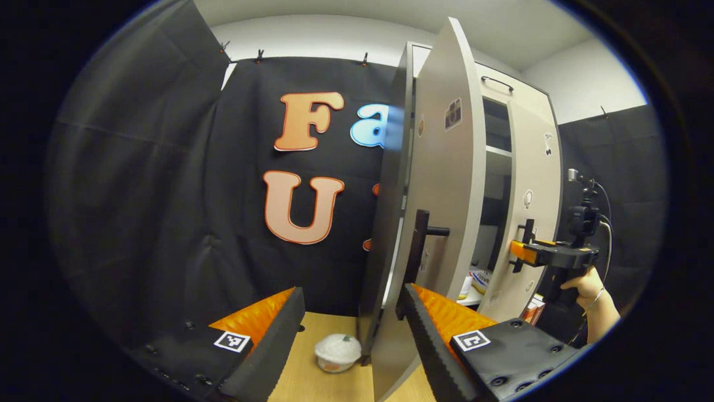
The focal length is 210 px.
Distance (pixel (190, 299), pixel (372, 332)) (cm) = 87.9
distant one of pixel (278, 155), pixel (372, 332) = pixel (278, 155)
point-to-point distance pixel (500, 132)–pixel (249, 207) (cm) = 123.0
